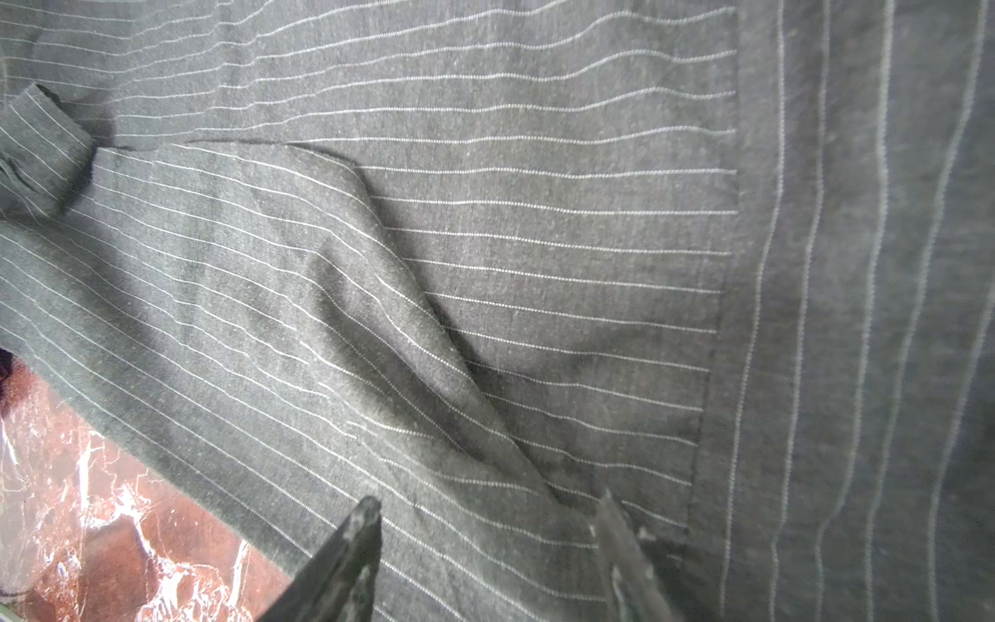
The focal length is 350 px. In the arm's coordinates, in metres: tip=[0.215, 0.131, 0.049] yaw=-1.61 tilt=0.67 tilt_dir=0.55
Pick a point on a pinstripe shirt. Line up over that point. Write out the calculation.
Pinstripe shirt: pixel (482, 262)
Going straight down, the gripper lands at: (511, 478)
Offset right in the image ≈ -0.014 m
Offset up in the image ≈ 0.072 m
Image right, in the arm's axes = (cos(yaw), sin(yaw)) = (cos(-1.61), sin(-1.61)) = (-0.039, -0.999)
Image up, in the arm's axes = (-sin(yaw), cos(yaw)) = (0.999, -0.039)
Move = offset right * image right + offset up * image up = -0.014 * (-0.039, -0.999) + 0.072 * (0.999, -0.039) = (0.072, 0.011) m
Target = tip + move = (0.215, 0.131) + (0.072, 0.011) = (0.287, 0.142) m
Length of the move = sqrt(0.072^2 + 0.011^2) = 0.073 m
Already lined up (within 0.02 m)? 0.073 >= 0.02, so no
